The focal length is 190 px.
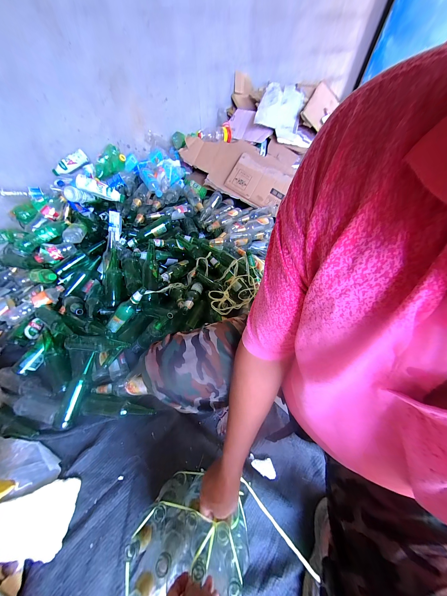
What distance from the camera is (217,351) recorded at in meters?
0.361

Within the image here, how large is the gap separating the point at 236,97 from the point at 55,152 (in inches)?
50.71

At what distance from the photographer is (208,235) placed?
3.914 ft

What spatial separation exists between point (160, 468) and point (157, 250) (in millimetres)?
838

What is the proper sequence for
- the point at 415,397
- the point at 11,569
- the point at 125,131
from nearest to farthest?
the point at 415,397 < the point at 11,569 < the point at 125,131

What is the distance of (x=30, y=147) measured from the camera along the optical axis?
3.139 ft

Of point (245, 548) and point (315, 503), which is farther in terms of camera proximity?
point (315, 503)

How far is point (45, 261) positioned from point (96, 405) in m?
0.685

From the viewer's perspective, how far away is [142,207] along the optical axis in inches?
38.19

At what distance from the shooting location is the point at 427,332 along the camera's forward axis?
14.2 centimetres

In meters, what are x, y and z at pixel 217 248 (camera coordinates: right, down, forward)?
(-0.032, -0.255, 0.965)

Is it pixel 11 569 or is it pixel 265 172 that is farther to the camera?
pixel 265 172

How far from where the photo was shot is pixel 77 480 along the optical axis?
1.986ft

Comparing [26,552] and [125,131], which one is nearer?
[26,552]

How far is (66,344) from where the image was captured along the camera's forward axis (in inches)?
28.89

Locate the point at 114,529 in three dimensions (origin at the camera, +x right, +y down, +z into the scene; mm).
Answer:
(-322, 683, 555)

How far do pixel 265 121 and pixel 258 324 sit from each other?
1528 mm

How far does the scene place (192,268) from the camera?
0.942m

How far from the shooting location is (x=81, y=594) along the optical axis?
1.613 ft

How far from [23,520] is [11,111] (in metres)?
1.554

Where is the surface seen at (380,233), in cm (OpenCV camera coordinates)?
(11.9, -4.9, 14.3)

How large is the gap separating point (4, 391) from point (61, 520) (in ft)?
1.644

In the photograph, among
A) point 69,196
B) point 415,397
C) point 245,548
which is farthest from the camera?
point 69,196
